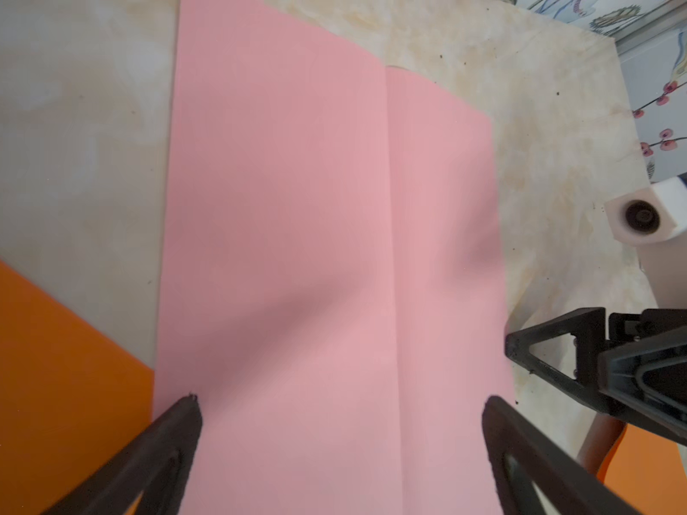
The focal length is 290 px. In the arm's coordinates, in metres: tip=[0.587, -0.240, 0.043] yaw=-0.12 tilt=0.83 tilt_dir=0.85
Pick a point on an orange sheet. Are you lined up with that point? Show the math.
Orange sheet: at (44, 394)
Where the gripper would land if lowered straight down: (307, 394)
Offset right in the image ≈ -0.080 m
Offset up in the image ≈ 0.011 m
Image right, in the arm's axes = (cos(yaw), sin(yaw)) = (cos(-0.12), sin(-0.12)) = (0.993, -0.120)
Image up, in the arm's axes = (-sin(yaw), cos(yaw)) = (0.120, 0.993)
Move = offset right × image right + offset up × image up = -0.080 × (0.993, -0.120) + 0.011 × (0.120, 0.993) = (-0.078, 0.021) m
Target = tip + move = (0.587, -0.240) + (-0.078, 0.021) = (0.509, -0.219) m
Distance to move = √((-0.078)² + 0.021²) = 0.081 m
Lined up (within 0.02 m)? 0.081 ≥ 0.02, so no
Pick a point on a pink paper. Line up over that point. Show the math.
Pink paper: at (310, 320)
Where the gripper would land if lowered straight down: (307, 394)
Offset right in the image ≈ 0.001 m
Offset up in the image ≈ 0.028 m
Image right, in the arm's axes = (cos(yaw), sin(yaw)) = (cos(-0.12), sin(-0.12)) = (0.993, -0.120)
Image up, in the arm's axes = (-sin(yaw), cos(yaw)) = (0.120, 0.993)
Move = offset right × image right + offset up × image up = 0.001 × (0.993, -0.120) + 0.028 × (0.120, 0.993) = (0.004, 0.028) m
Target = tip + move = (0.587, -0.240) + (0.004, 0.028) = (0.591, -0.212) m
Distance to move = √(0.004² + 0.028²) = 0.028 m
Lined up before the move (within 0.02 m)? 0.028 ≥ 0.02, so no
